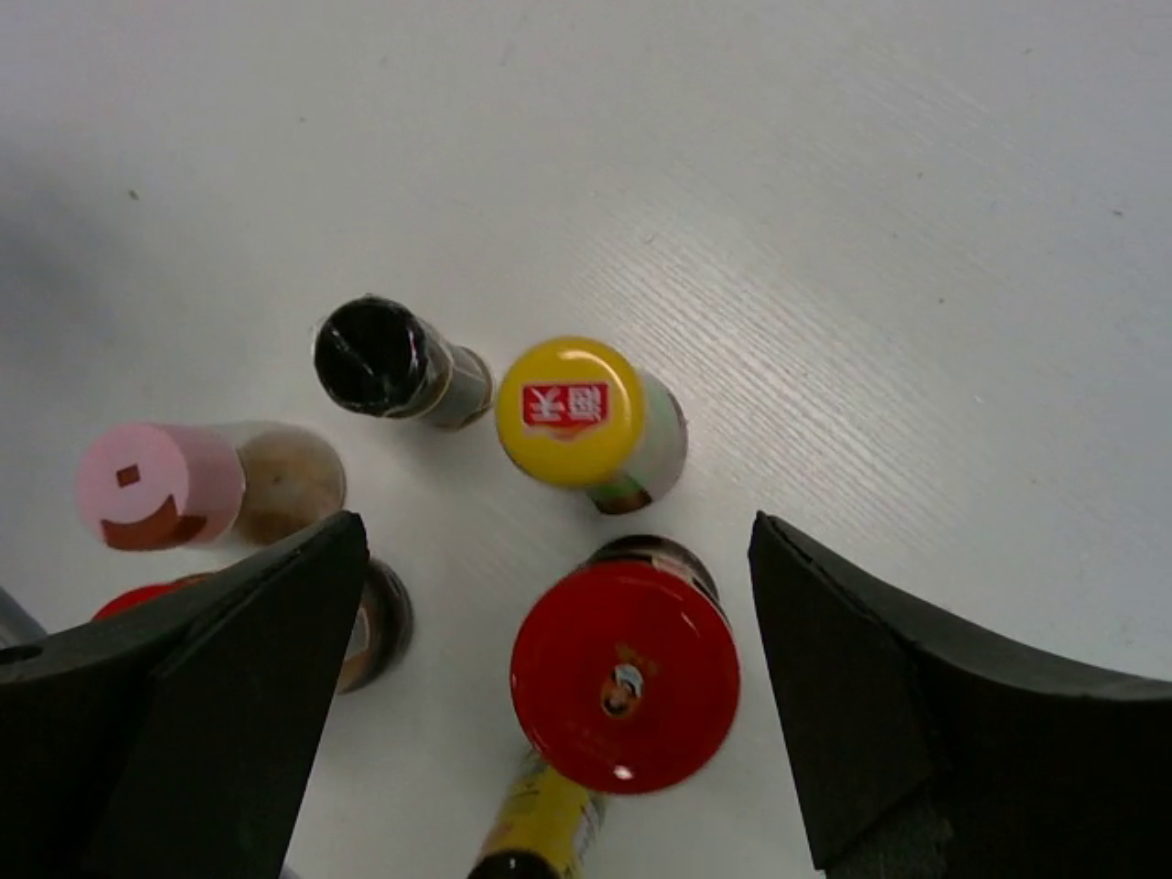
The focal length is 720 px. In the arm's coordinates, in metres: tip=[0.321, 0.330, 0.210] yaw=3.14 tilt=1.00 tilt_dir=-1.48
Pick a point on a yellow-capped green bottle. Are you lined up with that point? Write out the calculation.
Yellow-capped green bottle: pixel (570, 411)
Where the gripper would land if it went straight down: (629, 529)
Gap right in the picture ≈ 0.002 m
Gap up in the picture ≈ 0.025 m
Picture right, in the arm's axes = (cos(yaw), sin(yaw)) = (cos(3.14), sin(3.14)) = (-1.000, 0.002)
Picture up, in the arm's axes = (-sin(yaw), cos(yaw)) = (-0.002, -1.000)
Move = gap right · picture right + gap up · picture up = 0.002 · (-1.000, 0.002) + 0.025 · (-0.002, -1.000) = (-0.002, -0.025) m
Target = tip + move = (0.321, 0.330) + (-0.002, -0.025) = (0.319, 0.305) m
Length of the move = √((-0.002)² + (-0.025)²) = 0.025 m
Lined up (within 0.02 m)? 0.025 ≥ 0.02, so no
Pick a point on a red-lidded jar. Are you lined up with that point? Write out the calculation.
Red-lidded jar: pixel (623, 674)
Where the gripper would land if it went straight down: (629, 529)
Gap right in the picture ≈ 0.008 m
Gap up in the picture ≈ -0.041 m
Picture right, in the arm's axes = (cos(yaw), sin(yaw)) = (cos(3.14), sin(3.14)) = (-1.000, 0.002)
Picture up, in the arm's axes = (-sin(yaw), cos(yaw)) = (-0.002, -1.000)
Move = gap right · picture right + gap up · picture up = 0.008 · (-1.000, 0.002) + (-0.041) · (-0.002, -1.000) = (-0.008, 0.041) m
Target = tip + move = (0.321, 0.330) + (-0.008, 0.041) = (0.313, 0.371) m
Length of the move = √((-0.008)² + 0.041²) = 0.042 m
Lined up (within 0.02 m)? 0.042 ≥ 0.02, so no
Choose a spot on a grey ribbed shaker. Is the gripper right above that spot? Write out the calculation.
Grey ribbed shaker: pixel (376, 358)
Where the gripper would land if it went straight down: (629, 529)
Gap right in the picture ≈ -0.079 m
Gap up in the picture ≈ 0.058 m
Picture right, in the arm's axes = (cos(yaw), sin(yaw)) = (cos(3.14), sin(3.14)) = (-1.000, 0.002)
Picture up, in the arm's axes = (-sin(yaw), cos(yaw)) = (-0.002, -1.000)
Move = gap right · picture right + gap up · picture up = -0.079 · (-1.000, 0.002) + 0.058 · (-0.002, -1.000) = (0.079, -0.058) m
Target = tip + move = (0.321, 0.330) + (0.079, -0.058) = (0.400, 0.272) m
Length of the move = √(0.079² + (-0.058)²) = 0.098 m
Lined up (within 0.02 m)? 0.098 ≥ 0.02, so no
